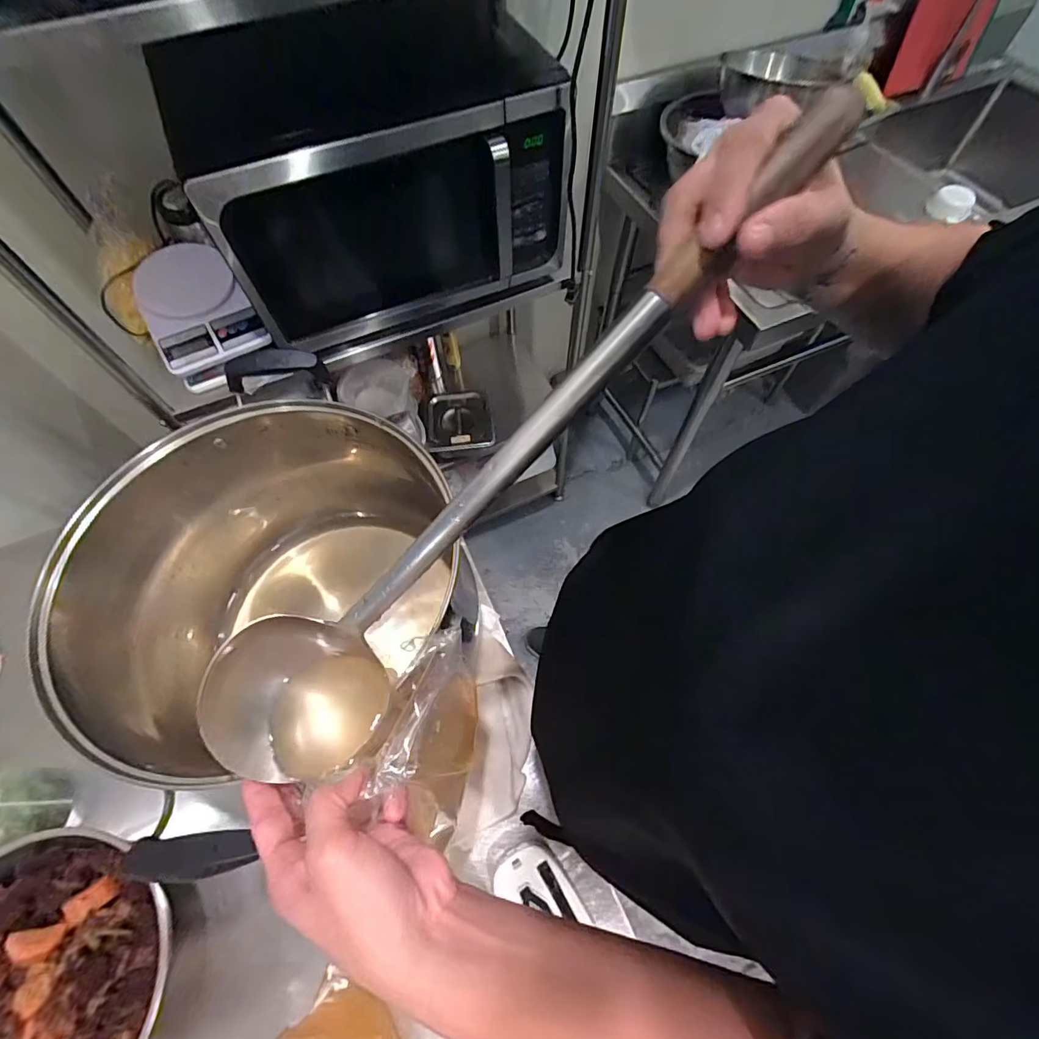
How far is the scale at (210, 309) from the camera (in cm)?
74.5
